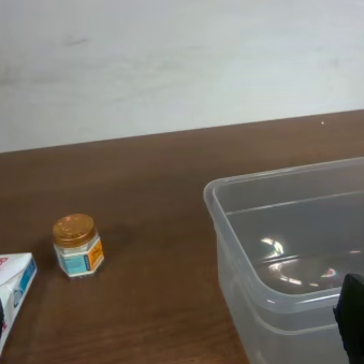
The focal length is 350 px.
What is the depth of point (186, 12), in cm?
55.1
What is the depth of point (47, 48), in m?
0.540
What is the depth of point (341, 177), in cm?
30.2
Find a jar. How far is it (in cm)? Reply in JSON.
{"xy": [77, 246], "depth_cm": 31.8}
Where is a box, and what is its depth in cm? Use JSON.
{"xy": [9, 280], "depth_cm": 28.8}
